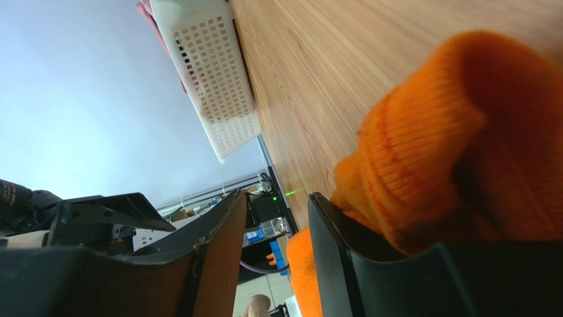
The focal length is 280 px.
the basket at (218, 72) L-R distance from jaws (cm; count right as positive): -10.2
the basket at (218, 72) offset from fingertips along pointing direction (cm): 33.6
